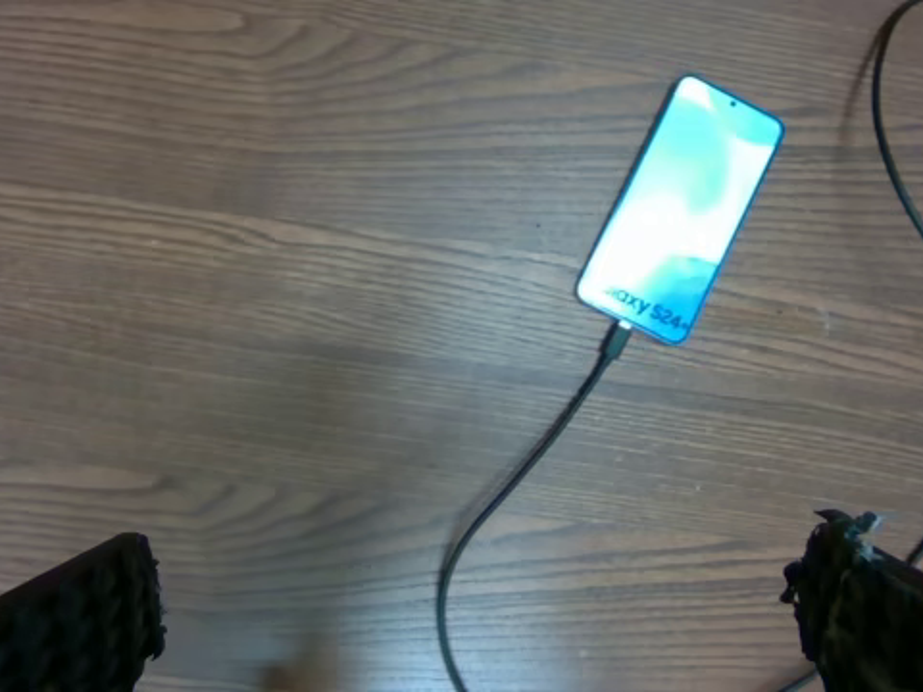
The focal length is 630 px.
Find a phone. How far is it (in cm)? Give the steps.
Position in the image: (675, 220)
Edges: (626, 321), (734, 96)
Apparent size = sqrt((734 - 626)**2 + (321 - 96)**2) = 250 px
Physical size ~ 15.7 cm
Depth = focal length * physical size / apparent size = 630 * 15.7 / 250 = 39.6 cm
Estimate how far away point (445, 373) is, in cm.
38.5
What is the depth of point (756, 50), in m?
0.40
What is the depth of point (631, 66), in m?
0.39
